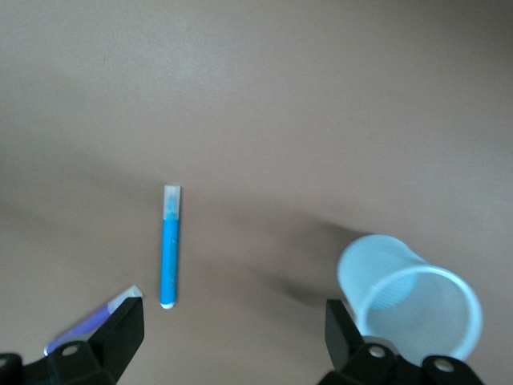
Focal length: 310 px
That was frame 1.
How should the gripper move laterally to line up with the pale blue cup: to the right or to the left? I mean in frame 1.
Right.
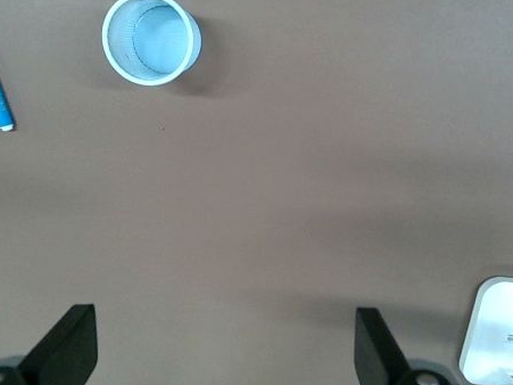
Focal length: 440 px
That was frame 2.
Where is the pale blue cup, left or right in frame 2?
Left.
